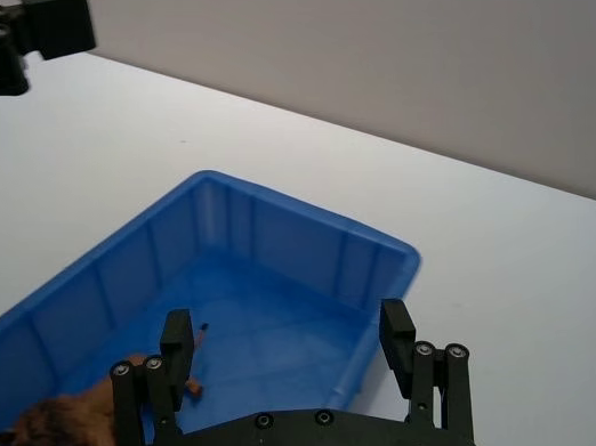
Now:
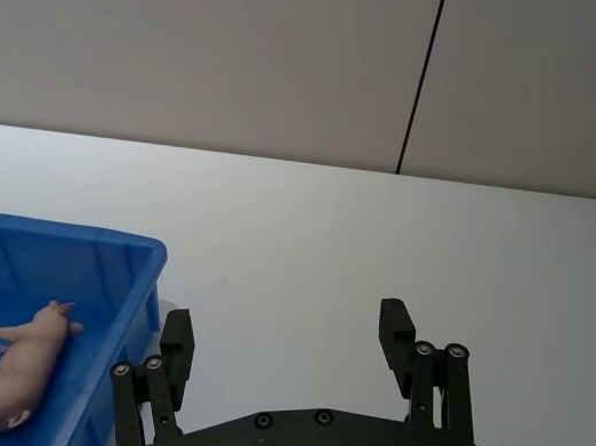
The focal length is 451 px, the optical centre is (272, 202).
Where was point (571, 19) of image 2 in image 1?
out of view
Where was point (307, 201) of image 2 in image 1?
[562, 236]
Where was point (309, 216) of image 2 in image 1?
[565, 254]
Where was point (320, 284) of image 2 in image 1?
[579, 342]
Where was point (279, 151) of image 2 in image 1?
[527, 170]
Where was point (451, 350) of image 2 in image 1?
on the gripper
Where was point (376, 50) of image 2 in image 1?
out of view
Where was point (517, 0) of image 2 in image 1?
out of view
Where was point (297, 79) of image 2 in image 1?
[579, 90]
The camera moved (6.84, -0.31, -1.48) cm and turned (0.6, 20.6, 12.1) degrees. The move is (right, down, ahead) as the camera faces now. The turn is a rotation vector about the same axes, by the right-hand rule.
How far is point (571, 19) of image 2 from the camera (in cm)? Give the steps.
Match in image 1: out of view, so can't triangulate
Estimated depth ≈ 43.2 cm
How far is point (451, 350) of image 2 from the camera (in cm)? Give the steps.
Match in image 1: it moves with the camera, so can't triangulate
Estimated depth ≈ 14.8 cm
